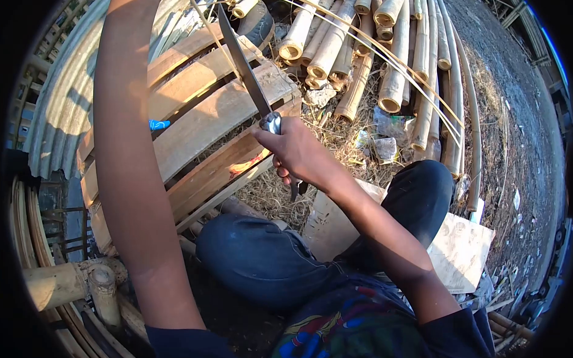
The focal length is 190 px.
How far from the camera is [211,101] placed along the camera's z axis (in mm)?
296

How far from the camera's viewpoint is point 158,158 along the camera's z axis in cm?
27.6

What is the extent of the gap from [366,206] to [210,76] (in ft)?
1.18

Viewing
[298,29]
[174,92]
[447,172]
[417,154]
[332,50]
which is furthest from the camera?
[417,154]

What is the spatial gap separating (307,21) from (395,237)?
66.9cm

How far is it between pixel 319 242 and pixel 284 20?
104.9cm

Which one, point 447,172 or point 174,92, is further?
point 174,92

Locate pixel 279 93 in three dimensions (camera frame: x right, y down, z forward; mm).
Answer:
(-12, -147, 300)

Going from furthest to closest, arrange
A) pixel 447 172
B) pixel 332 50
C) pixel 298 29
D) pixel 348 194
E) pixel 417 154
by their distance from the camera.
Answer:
pixel 417 154
pixel 332 50
pixel 298 29
pixel 447 172
pixel 348 194

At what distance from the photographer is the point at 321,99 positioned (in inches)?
26.40

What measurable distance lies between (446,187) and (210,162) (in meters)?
0.45

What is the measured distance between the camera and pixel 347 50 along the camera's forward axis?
0.62 metres

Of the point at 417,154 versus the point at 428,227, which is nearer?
the point at 428,227

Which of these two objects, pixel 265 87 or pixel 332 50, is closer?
pixel 265 87

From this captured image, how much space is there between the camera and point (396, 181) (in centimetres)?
35.8

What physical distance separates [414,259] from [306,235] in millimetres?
485

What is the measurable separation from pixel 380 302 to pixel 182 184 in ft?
1.47

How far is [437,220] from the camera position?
29.4 centimetres

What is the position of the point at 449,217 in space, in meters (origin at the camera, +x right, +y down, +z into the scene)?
(0.769, 0.189, 0.623)

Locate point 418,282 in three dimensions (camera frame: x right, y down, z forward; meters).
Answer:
(0.201, 0.162, 0.203)

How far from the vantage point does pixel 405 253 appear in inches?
8.35

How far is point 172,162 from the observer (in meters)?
0.28

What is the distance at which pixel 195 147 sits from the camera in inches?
11.22
